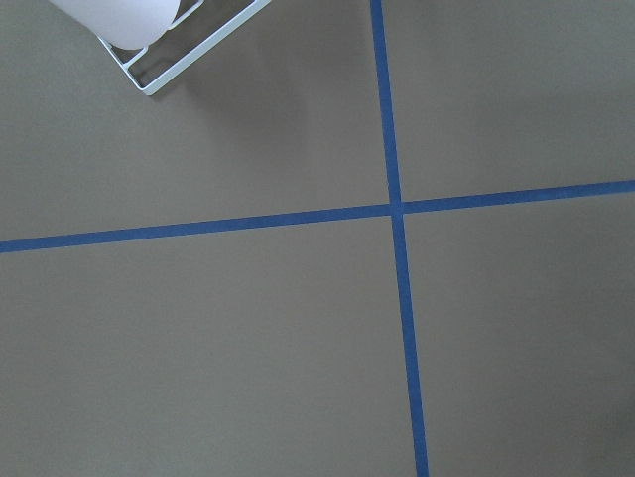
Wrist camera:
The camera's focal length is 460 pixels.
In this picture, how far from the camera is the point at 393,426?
It's roughly 15.1 inches from the lens.
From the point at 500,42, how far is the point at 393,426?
Roughly 13.1 inches.
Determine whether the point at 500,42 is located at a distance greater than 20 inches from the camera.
no
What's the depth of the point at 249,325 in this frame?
About 15.5 inches.
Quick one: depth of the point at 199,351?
Roughly 15.6 inches.
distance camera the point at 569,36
Roughly 15.1 inches.
